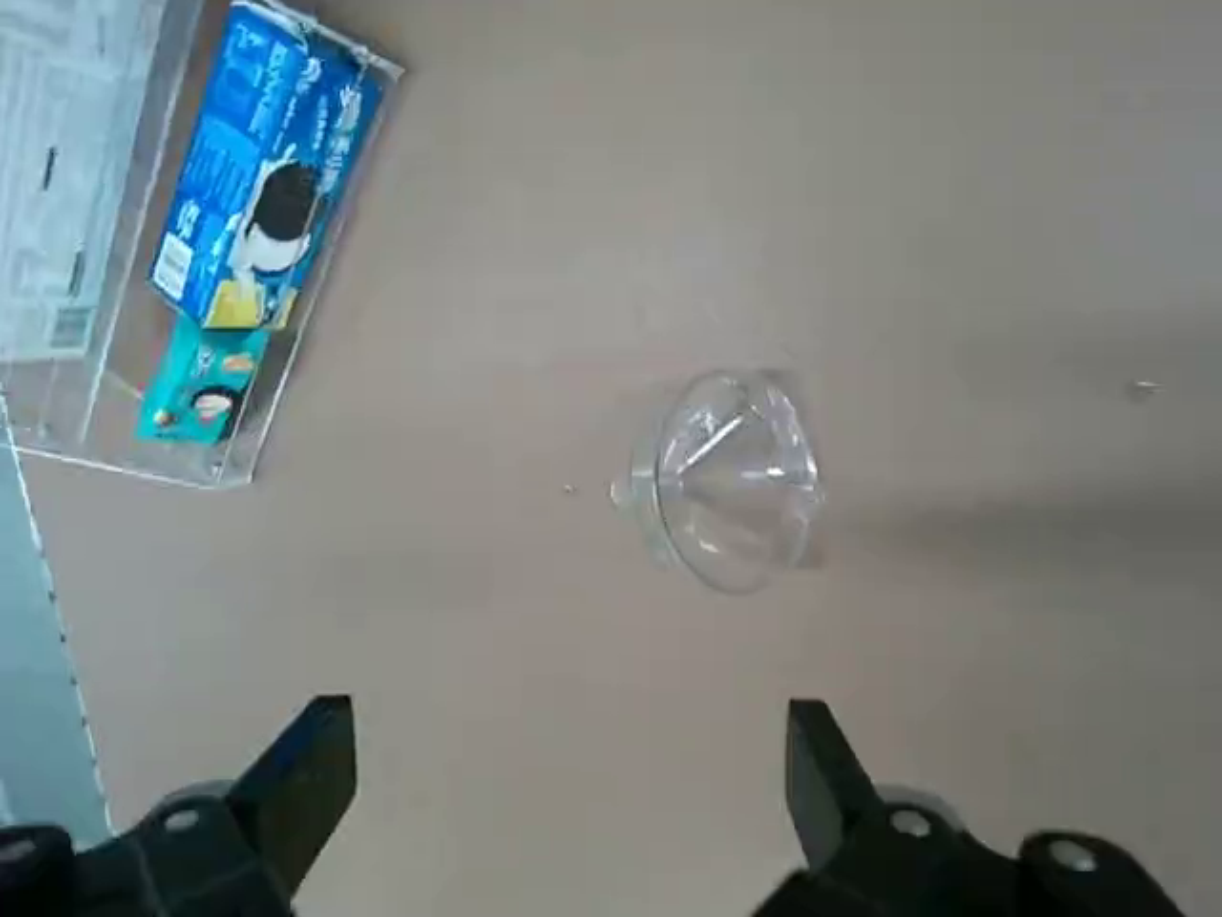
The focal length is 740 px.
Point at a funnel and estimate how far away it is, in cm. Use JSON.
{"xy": [722, 495], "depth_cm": 43.0}
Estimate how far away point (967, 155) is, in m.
0.357
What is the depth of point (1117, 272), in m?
0.345
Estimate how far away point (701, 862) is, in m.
0.478
